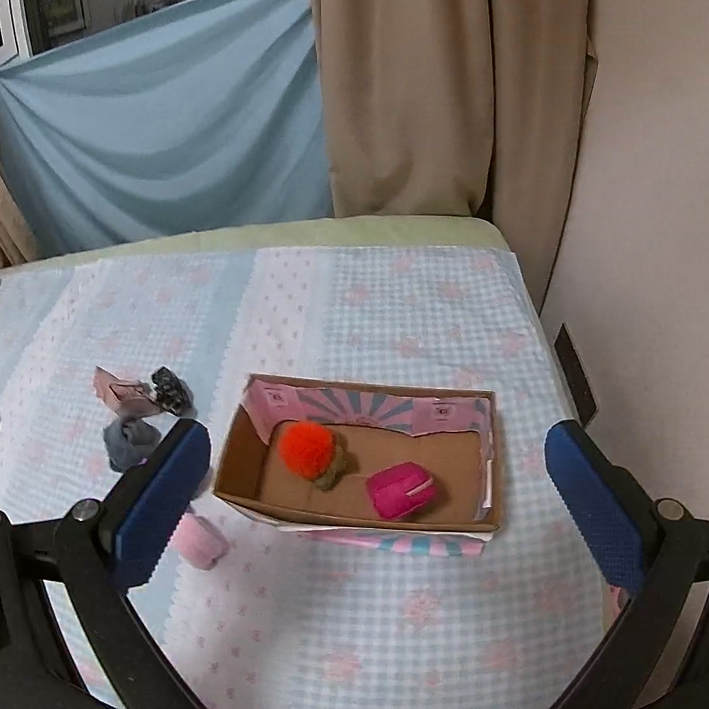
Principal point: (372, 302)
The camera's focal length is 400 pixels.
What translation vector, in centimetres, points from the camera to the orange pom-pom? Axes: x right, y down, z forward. -8.1, 17.0, 46.4
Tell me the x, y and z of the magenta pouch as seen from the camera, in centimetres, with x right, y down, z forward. 2.9, 18.6, 38.2
